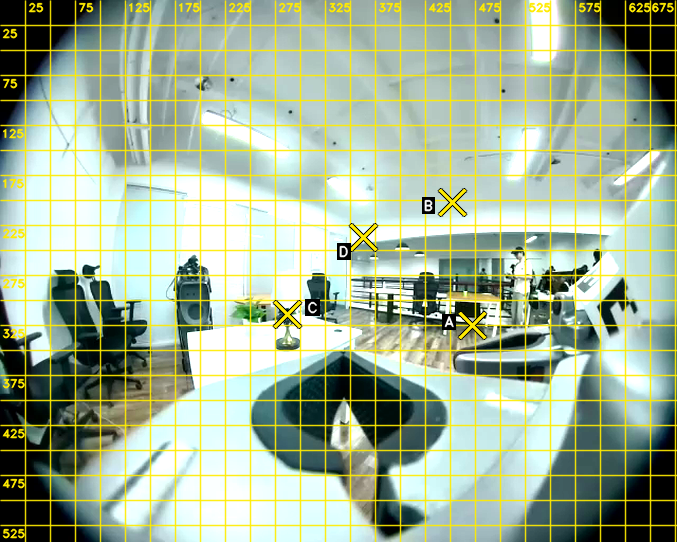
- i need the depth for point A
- Somewhere near 2.75 m.
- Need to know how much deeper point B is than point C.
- 2.34 m behind.
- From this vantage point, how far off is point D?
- 4.46 m, roughly.
